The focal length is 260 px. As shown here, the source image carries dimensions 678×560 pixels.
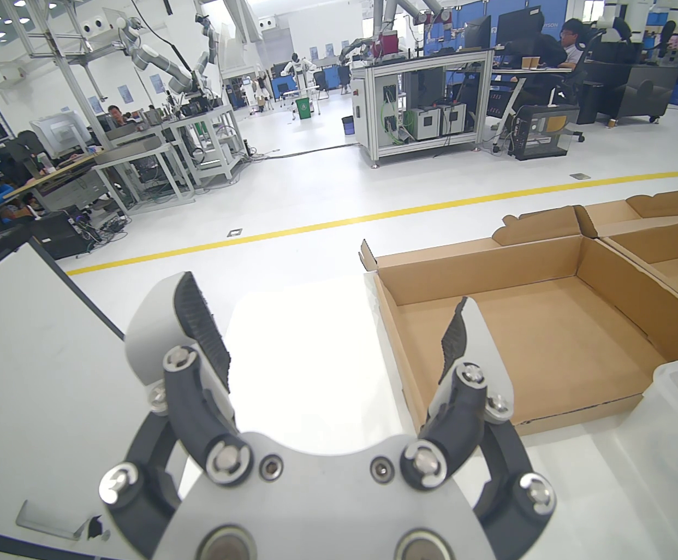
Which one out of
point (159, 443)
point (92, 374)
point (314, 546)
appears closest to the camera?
point (314, 546)

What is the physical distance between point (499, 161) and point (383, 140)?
1.18 meters

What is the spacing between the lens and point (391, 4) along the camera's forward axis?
242.9 centimetres

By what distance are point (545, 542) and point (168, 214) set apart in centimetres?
352.3

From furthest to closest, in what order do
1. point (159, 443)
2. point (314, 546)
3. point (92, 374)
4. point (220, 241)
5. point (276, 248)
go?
point (220, 241) → point (276, 248) → point (92, 374) → point (159, 443) → point (314, 546)

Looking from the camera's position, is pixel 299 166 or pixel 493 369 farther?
pixel 299 166

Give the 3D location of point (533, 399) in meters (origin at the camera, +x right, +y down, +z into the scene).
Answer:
(0.206, 0.126, 0.271)

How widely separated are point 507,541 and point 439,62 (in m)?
3.35

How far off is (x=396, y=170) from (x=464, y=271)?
8.589ft

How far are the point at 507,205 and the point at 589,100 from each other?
257.1 cm

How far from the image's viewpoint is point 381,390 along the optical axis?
12.37 inches

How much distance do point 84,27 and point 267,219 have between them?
3585 millimetres

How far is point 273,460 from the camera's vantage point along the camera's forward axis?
0.191 ft

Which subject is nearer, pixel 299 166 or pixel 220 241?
pixel 220 241

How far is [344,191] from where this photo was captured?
253.8cm

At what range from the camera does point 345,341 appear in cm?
37.5

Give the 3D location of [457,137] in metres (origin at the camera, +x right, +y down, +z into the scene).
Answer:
(1.258, -1.504, 2.797)

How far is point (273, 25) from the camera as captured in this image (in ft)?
17.03

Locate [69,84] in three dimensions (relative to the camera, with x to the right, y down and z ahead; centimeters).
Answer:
(-328.2, -239.8, 273.7)

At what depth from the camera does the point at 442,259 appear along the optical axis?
1.277ft

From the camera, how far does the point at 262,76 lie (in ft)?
19.40

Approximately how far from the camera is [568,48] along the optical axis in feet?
8.38
